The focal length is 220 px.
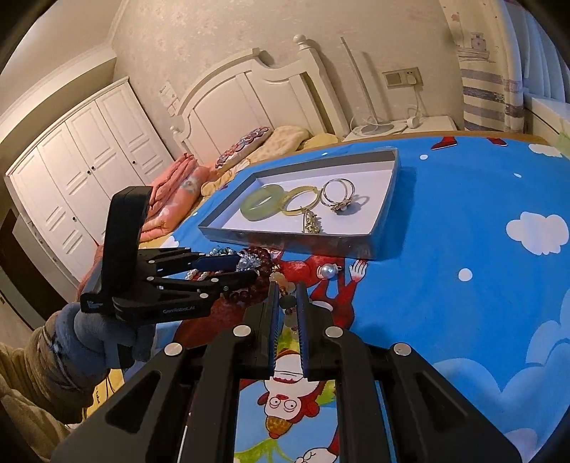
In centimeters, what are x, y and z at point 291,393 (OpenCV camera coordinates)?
(0.3, 11.3, 12.9)

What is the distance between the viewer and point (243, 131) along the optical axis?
1366 millimetres

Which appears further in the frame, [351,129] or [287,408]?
[351,129]

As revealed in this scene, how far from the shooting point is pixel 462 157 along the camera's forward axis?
224mm

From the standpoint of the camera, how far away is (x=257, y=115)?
1209 mm

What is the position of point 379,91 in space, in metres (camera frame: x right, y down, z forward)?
(0.436, -0.676, 0.798)

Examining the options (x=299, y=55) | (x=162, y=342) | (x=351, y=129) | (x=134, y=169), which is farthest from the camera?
(x=134, y=169)

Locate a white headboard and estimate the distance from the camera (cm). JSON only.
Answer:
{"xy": [249, 103], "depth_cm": 116.6}

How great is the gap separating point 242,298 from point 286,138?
1007mm

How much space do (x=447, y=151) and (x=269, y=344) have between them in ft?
1.148

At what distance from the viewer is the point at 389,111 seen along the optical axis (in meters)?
0.848

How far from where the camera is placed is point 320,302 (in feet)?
0.596

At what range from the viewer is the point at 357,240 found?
0.587 feet

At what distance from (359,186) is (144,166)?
7.855ft

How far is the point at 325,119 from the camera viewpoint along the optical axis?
1040mm

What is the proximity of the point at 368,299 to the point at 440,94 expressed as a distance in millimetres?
1028

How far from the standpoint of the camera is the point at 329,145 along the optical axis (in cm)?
46.1

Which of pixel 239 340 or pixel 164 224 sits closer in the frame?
pixel 239 340
